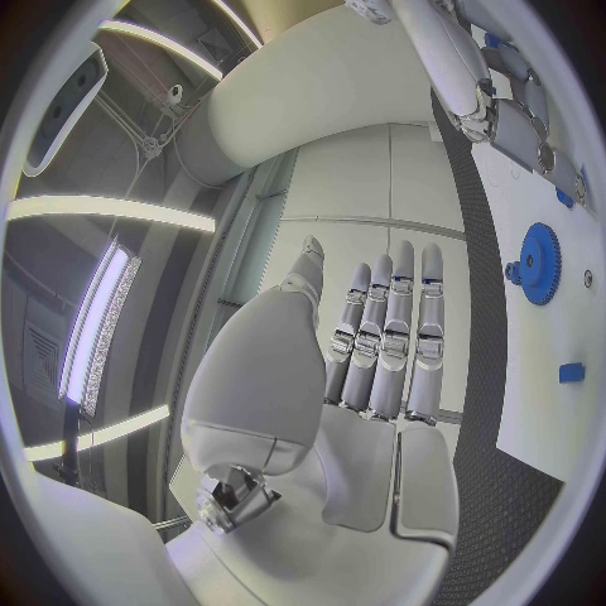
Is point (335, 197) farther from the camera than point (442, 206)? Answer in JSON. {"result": true}
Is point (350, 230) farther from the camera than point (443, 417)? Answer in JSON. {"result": true}
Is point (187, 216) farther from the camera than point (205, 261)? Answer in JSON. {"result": false}
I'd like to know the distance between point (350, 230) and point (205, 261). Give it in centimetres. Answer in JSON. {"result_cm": 142.5}
